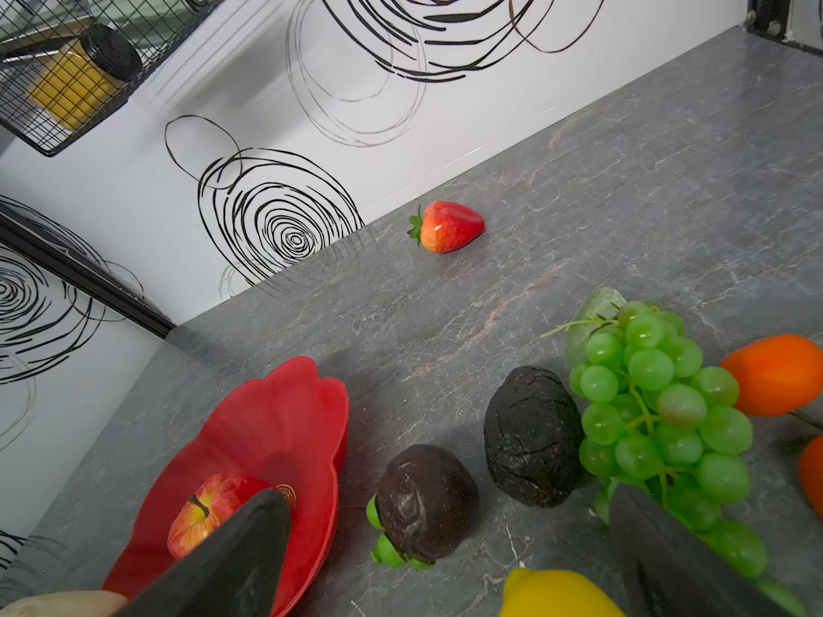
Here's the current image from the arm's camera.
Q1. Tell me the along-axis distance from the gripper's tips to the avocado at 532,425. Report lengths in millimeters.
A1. 78

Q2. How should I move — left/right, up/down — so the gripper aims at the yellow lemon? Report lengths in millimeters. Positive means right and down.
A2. [43, 75]

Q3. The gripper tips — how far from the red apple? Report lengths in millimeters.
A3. 242

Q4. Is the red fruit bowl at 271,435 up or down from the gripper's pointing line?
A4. down

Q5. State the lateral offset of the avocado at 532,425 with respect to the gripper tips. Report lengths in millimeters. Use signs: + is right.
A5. 48

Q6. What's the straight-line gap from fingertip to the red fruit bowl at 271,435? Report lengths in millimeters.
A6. 329

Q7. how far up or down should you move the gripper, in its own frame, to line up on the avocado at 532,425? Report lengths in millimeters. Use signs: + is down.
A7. 51

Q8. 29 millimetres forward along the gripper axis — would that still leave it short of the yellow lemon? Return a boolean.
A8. False

